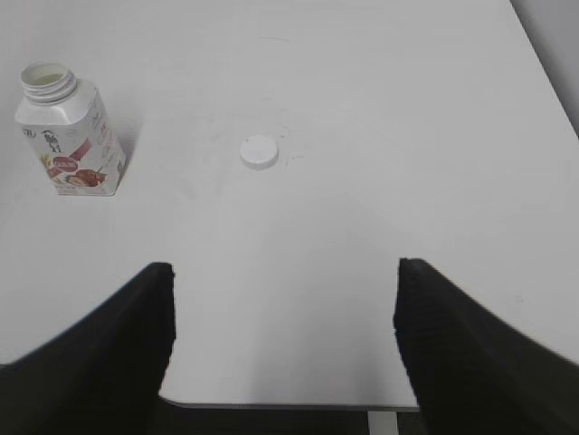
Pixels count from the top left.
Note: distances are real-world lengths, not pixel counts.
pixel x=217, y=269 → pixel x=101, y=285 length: 9.6 cm
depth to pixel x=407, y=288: 11.0 cm
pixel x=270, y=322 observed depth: 35.6 cm
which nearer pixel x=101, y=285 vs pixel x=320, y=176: pixel x=101, y=285
